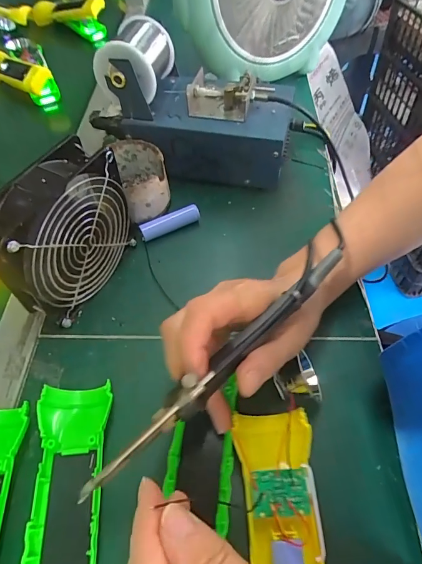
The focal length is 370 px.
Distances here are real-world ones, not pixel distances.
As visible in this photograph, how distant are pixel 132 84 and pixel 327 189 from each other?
0.242 m

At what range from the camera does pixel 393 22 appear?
1.041m

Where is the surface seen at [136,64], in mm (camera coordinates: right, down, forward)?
(-71, -207, 350)

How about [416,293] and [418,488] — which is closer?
[418,488]

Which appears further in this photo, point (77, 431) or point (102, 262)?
point (102, 262)

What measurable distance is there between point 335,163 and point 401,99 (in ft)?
2.484

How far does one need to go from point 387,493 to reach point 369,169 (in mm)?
1148

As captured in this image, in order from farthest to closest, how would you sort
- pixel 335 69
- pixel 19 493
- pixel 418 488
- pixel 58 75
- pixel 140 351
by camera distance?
pixel 335 69 > pixel 58 75 > pixel 140 351 > pixel 19 493 > pixel 418 488

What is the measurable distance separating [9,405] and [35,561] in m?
0.112

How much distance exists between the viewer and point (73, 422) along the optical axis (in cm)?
27.5

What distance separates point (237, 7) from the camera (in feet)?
1.770

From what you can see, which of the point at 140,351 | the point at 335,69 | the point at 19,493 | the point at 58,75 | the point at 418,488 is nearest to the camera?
the point at 418,488

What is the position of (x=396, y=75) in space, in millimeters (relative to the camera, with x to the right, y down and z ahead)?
(536, -597, 1059)

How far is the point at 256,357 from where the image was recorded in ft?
0.719

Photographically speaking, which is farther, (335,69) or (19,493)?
(335,69)

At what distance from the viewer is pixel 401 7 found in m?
1.004

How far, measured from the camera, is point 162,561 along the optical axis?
14.8 cm

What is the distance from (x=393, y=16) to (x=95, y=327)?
4.022 feet

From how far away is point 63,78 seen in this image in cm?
83.2

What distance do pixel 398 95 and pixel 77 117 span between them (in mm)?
905

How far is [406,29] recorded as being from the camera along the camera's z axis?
0.993 meters

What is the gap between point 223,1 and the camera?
48.5cm

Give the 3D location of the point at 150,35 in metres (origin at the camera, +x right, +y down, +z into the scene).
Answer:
(-0.063, -0.259, 0.385)
